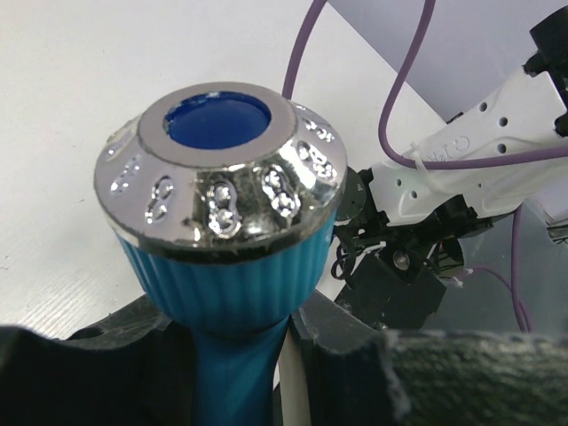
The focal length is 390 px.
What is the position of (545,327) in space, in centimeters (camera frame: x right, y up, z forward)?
(44.4, -19.5, 68.0)

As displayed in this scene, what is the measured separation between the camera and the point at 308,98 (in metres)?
0.619

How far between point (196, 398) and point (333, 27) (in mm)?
735

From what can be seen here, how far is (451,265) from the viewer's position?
61.0cm

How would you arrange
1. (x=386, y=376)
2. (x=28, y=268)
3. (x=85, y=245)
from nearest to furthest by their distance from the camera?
(x=386, y=376) < (x=28, y=268) < (x=85, y=245)

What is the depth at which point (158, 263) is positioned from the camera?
0.200 feet

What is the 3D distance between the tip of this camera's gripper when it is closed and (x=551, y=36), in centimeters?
25.5

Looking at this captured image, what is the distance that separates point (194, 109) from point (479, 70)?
77.7 cm

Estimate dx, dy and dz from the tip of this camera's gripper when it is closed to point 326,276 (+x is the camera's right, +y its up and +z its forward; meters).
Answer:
(0.071, -0.067, 0.372)

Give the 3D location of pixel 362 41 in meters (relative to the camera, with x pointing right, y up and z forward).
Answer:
(0.147, 0.324, 0.739)

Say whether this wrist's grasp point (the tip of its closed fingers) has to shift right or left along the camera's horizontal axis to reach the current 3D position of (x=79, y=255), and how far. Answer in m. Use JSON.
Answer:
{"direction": "left", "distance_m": 0.198}

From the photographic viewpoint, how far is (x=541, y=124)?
0.275 metres

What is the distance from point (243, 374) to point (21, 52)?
0.508m

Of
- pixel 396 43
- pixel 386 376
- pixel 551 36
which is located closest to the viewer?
pixel 386 376

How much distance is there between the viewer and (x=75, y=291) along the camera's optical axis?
37.2 cm

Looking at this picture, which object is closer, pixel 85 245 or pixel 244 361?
pixel 244 361

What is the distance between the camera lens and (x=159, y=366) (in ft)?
0.212

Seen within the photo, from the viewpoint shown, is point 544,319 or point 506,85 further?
point 544,319

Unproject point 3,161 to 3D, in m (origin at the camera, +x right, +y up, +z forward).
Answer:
(-0.295, 0.054, 0.383)

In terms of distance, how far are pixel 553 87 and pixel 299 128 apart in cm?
27.1

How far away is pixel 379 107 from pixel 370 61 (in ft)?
0.335

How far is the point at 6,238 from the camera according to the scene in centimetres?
36.0

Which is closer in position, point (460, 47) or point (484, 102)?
point (484, 102)

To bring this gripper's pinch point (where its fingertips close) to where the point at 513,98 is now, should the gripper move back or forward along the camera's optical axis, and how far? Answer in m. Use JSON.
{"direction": "forward", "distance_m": 0.137}

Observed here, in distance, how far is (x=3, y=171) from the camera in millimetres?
379

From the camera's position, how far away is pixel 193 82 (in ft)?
1.736
